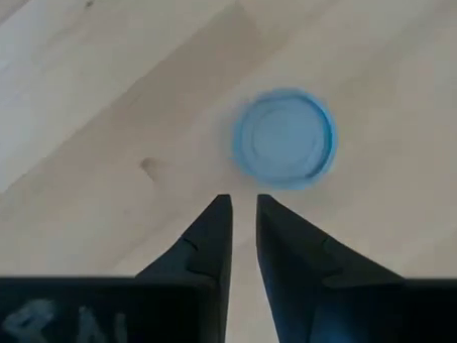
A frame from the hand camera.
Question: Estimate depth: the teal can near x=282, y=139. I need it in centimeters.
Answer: Roughly 22.1 centimeters.

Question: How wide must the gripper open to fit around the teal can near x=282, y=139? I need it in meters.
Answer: Around 0.071 meters, I'd say.

